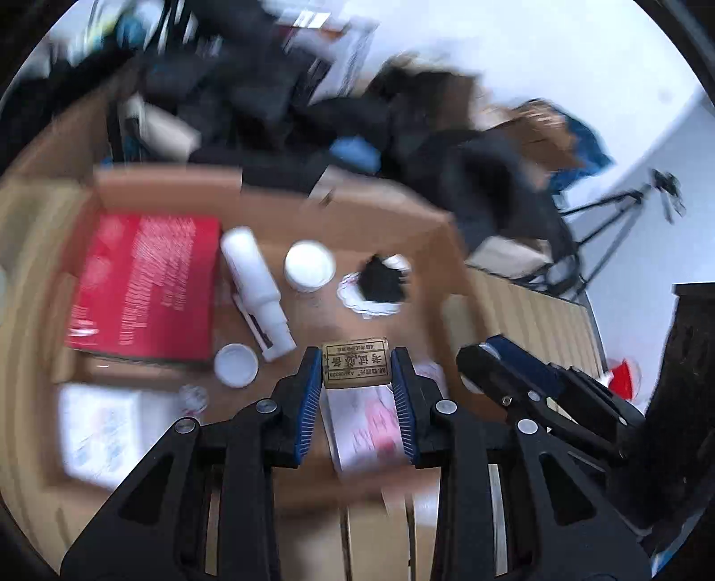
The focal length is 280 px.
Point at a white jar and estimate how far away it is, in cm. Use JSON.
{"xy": [309, 266], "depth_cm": 21.6}
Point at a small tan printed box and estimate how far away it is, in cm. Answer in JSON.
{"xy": [355, 362], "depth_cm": 12.7}
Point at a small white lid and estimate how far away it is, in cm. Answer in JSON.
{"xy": [236, 364], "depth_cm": 16.5}
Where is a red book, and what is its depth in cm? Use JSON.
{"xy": [143, 286], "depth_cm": 13.4}
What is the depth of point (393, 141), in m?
0.46
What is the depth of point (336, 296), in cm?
23.5
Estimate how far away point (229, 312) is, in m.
0.19
